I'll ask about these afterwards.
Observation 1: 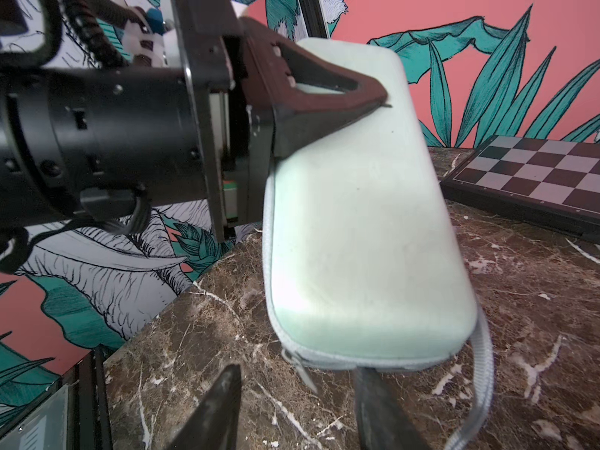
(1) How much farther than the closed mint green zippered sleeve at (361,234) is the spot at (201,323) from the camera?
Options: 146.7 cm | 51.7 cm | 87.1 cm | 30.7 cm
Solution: 30.7 cm
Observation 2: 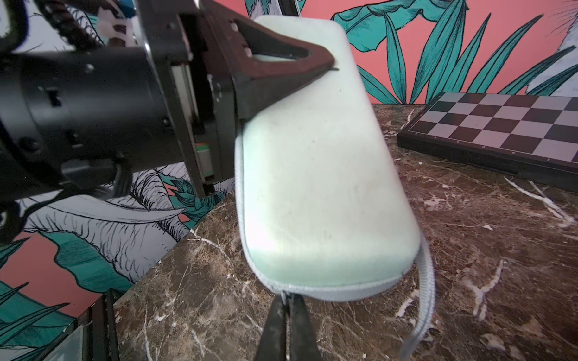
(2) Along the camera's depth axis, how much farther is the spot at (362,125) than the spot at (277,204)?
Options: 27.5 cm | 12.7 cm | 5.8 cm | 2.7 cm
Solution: 2.7 cm
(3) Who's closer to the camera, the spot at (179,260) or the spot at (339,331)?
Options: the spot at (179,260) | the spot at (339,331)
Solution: the spot at (339,331)
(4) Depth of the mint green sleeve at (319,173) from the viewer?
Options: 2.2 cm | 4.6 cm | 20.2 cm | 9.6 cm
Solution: 9.6 cm
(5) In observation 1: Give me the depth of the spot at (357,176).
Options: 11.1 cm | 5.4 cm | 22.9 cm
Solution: 11.1 cm
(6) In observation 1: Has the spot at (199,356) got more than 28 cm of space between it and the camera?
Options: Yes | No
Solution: Yes
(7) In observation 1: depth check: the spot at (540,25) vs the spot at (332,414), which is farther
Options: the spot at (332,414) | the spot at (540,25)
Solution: the spot at (540,25)
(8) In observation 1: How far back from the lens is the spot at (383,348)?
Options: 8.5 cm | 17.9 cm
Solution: 8.5 cm
